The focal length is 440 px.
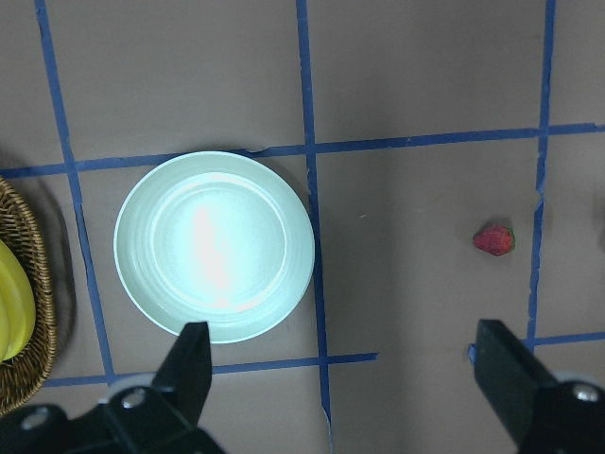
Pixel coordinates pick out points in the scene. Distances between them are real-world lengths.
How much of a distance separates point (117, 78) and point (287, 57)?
16.3cm

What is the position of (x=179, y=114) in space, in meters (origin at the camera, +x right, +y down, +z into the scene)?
(-0.127, -0.108, 0.429)

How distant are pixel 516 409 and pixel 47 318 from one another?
1.484 feet

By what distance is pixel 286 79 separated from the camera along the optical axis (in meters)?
0.43

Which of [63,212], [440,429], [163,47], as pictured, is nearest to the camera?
[163,47]

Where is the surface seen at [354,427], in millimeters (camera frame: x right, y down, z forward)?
(53, 238, 522)

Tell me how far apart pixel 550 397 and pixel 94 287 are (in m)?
0.46

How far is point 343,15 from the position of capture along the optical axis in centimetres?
41.5

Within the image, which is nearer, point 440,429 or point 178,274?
point 178,274

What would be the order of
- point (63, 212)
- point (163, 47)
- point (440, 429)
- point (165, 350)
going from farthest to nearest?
point (440, 429) > point (165, 350) > point (63, 212) > point (163, 47)

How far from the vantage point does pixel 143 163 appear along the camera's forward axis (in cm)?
43.8

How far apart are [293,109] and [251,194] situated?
0.306 ft

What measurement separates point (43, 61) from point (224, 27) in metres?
0.17

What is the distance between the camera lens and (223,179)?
1.436 ft

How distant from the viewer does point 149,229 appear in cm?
44.5

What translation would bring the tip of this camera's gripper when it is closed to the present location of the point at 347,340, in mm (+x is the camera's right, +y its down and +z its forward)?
(30, 90, 335)

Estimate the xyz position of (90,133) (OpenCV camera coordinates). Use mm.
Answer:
(-214, -89, 430)

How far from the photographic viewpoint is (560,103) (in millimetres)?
444

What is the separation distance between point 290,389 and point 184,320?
0.15m

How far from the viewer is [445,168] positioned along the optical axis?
1.490ft

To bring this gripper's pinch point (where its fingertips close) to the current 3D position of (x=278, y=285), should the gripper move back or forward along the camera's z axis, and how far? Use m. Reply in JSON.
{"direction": "forward", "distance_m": 0.306}

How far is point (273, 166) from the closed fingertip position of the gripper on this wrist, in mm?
306

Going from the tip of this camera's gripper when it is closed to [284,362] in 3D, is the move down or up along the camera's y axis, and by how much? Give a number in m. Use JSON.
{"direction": "down", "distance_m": 0.116}

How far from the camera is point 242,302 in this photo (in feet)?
1.54

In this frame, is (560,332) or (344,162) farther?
(560,332)

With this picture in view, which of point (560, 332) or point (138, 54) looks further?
point (560, 332)

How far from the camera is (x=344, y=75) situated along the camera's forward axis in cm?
42.8
